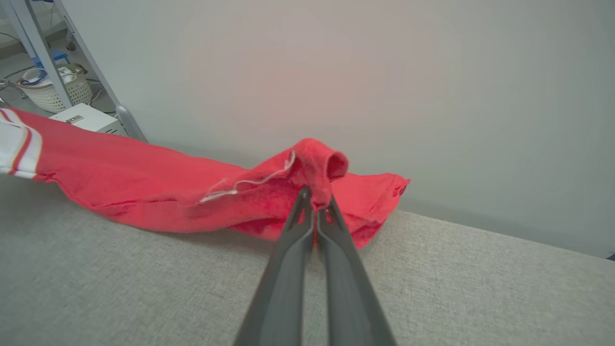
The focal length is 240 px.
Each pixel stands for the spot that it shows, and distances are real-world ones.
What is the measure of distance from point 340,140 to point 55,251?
0.375m

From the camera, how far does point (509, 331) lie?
0.138m

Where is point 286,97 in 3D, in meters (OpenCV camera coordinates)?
(-0.034, -0.127, 0.401)

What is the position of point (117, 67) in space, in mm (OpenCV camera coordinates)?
(-412, -228, 497)

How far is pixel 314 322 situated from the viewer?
0.145 meters

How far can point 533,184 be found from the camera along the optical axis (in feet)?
1.138

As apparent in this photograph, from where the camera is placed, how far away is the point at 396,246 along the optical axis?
0.609 feet

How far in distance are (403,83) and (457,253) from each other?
0.232m

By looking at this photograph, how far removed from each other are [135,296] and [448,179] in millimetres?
436

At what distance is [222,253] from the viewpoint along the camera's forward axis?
0.175m

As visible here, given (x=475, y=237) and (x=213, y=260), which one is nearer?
(x=213, y=260)

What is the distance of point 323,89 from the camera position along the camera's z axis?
0.368 m

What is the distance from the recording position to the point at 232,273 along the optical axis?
163mm

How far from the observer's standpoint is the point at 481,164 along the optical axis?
1.177ft

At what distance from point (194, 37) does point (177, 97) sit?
0.521 ft

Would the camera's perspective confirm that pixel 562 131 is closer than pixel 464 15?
No

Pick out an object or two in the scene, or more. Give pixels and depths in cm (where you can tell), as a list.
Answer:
- garment (144, 188)
- woven basket (53, 91): 92.8 cm

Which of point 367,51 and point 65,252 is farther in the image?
point 367,51
